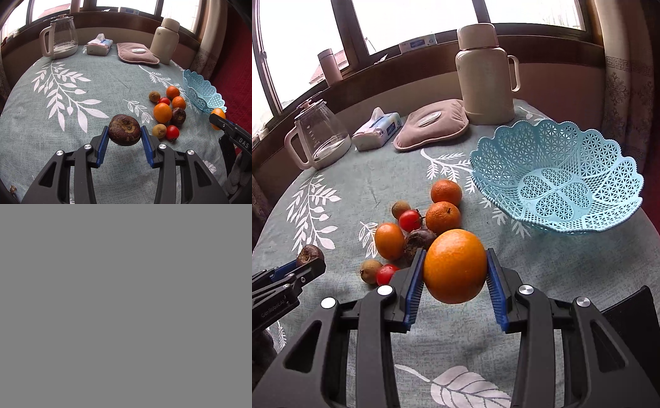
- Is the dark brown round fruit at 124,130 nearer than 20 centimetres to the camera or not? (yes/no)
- Yes
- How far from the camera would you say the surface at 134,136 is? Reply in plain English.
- I'd say 10.6 centimetres.
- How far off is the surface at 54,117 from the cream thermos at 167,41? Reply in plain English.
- Straight line: 50.2 centimetres.
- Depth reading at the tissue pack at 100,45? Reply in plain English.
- That's 33.5 centimetres.
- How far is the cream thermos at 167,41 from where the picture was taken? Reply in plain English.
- I'd estimate 34.9 centimetres.
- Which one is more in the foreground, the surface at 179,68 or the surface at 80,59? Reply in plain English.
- The surface at 80,59, it seems.
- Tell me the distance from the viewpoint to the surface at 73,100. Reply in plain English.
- I'd say 19.0 centimetres.
